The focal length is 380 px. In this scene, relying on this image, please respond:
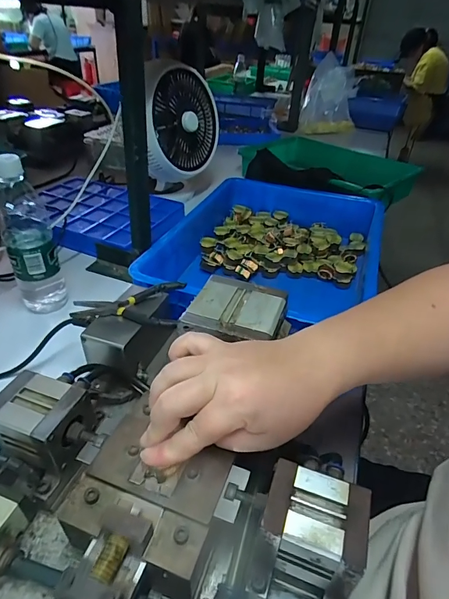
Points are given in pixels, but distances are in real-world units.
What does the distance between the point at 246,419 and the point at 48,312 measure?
43.9 centimetres

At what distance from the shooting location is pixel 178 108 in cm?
79.6

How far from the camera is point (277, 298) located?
1.334 ft

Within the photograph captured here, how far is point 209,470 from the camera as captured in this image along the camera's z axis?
0.28 m

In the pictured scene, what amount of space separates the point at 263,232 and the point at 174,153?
28.6cm

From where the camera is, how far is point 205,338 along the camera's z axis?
307 millimetres

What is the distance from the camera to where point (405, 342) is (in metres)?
0.30

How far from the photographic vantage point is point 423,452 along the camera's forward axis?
47.51 inches

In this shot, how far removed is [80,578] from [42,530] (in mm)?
104

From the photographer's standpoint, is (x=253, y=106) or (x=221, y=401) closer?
(x=221, y=401)

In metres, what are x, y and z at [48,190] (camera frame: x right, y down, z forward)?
(-0.408, -0.253, 0.872)

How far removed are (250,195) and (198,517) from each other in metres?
0.67

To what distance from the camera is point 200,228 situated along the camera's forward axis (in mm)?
724

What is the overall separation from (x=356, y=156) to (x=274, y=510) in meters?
1.04

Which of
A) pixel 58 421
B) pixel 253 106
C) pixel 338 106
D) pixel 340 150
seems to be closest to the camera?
pixel 58 421

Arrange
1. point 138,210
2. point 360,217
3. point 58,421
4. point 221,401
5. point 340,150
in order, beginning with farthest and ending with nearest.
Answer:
point 340,150, point 360,217, point 138,210, point 58,421, point 221,401

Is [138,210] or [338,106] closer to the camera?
[138,210]

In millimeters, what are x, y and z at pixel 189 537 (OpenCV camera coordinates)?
(-24, 160, 252)

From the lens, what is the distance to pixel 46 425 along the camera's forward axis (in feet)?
0.95

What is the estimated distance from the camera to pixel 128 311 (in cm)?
41.9

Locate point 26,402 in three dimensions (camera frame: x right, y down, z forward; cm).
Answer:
(-16.1, 8.4, 30.6)

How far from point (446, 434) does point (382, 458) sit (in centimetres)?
24.7

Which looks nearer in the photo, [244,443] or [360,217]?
[244,443]
